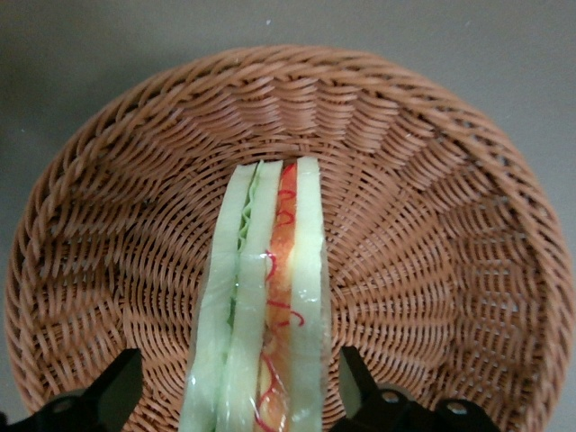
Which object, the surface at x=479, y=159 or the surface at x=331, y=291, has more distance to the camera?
The surface at x=331, y=291 is further away.

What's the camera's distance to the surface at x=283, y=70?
Roughly 0.16 meters from the viewpoint.

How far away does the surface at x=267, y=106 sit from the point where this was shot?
Roughly 0.18 meters from the viewpoint.

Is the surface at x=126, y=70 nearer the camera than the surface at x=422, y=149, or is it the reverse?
The surface at x=422, y=149 is closer.

